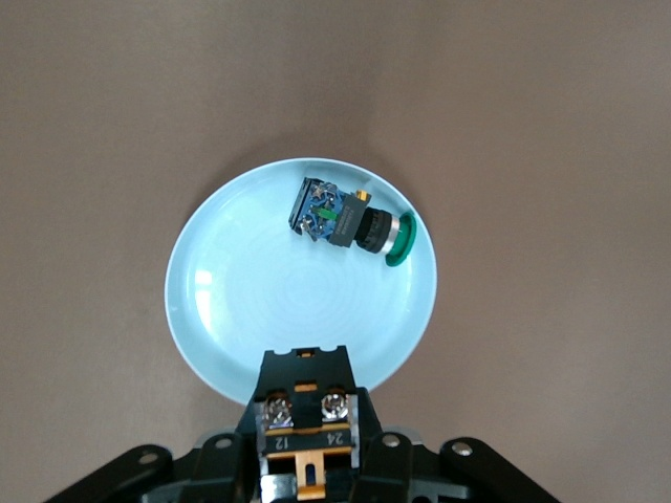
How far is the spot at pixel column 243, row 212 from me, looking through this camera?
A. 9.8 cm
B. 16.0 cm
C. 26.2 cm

C

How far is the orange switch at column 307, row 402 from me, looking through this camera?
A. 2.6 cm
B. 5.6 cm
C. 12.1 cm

C

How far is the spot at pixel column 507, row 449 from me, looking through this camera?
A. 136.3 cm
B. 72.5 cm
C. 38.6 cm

C

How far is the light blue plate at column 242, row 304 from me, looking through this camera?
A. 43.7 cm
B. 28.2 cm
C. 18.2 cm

B

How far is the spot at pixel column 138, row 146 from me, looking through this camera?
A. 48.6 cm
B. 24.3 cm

B

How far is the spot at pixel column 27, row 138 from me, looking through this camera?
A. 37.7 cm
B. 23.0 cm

B

